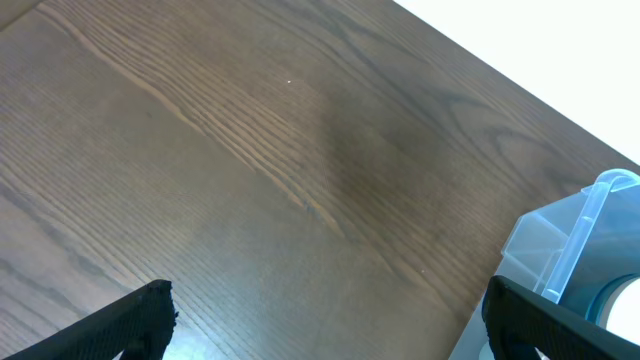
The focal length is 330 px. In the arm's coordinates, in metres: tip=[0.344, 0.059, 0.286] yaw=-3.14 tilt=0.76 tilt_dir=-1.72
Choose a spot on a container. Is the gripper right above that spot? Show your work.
Container: pixel (572, 246)
Spot straight below the gripper: (282, 282)
Error right in the image ≈ 0.253 m
Error up in the image ≈ 0.035 m
Image right, in the arm's axes = (cos(yaw), sin(yaw)) = (cos(-3.14), sin(-3.14)) = (-1.000, -0.002)
Image up, in the arm's axes = (-sin(yaw), cos(yaw)) = (0.002, -1.000)
Move = error right · image right + error up · image up = 0.253 · (-1.000, -0.002) + 0.035 · (0.002, -1.000) = (-0.253, -0.036) m
Target = tip + move = (0.344, 0.059) + (-0.253, -0.036) = (0.091, 0.023) m
Distance to move = √((-0.253)² + (-0.036)²) = 0.256 m
Lined up (within 0.02 m)? 0.256 ≥ 0.02, so no
